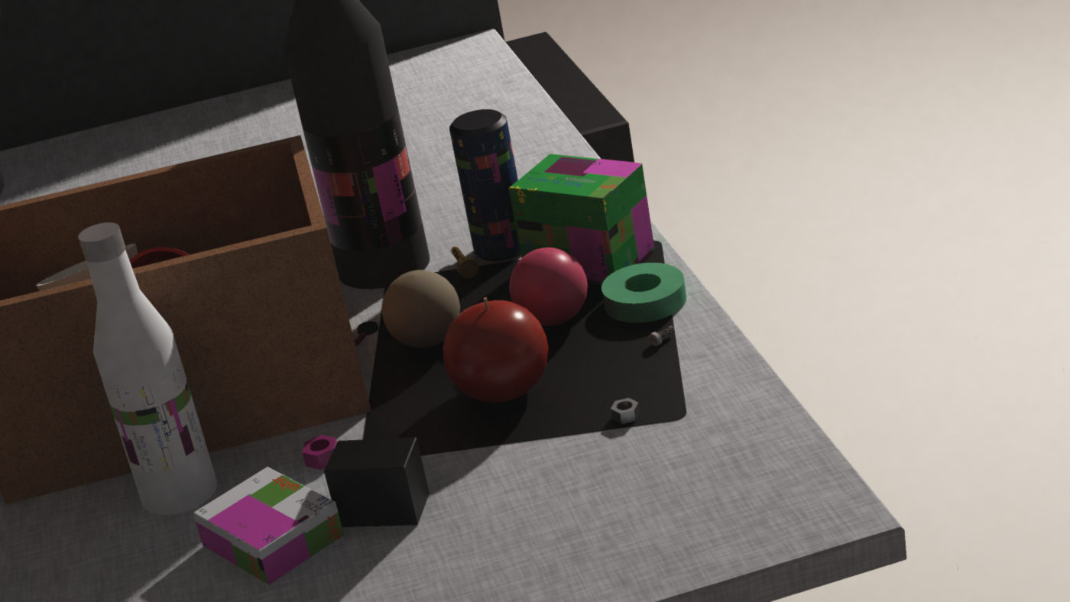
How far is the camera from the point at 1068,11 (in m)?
4.108

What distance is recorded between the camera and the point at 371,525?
4.363 ft

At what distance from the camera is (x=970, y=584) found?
2.420m

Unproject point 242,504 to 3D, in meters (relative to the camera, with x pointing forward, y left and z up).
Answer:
(1.327, 0.215, -0.150)

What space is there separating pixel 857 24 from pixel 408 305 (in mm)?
2945

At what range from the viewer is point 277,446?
1.450m

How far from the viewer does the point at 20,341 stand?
4.524 ft

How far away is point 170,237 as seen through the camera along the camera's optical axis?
5.155ft

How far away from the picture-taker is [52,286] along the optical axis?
4.845ft

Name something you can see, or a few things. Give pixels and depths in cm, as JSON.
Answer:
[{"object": "bolt", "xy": [465, 263], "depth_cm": 164.3}, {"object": "bottle", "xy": [145, 383], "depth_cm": 133.3}]

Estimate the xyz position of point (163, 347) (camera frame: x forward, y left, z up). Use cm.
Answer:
(133.4, 27.5, -3.5)

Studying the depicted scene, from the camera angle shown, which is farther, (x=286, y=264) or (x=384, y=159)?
(x=384, y=159)

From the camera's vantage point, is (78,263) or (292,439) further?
(78,263)

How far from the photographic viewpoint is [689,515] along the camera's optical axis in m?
1.280

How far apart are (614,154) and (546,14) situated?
192.1 cm

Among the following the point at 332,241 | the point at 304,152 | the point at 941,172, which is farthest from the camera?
the point at 941,172

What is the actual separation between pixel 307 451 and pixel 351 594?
7.08 inches

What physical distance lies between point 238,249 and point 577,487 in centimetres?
31.9
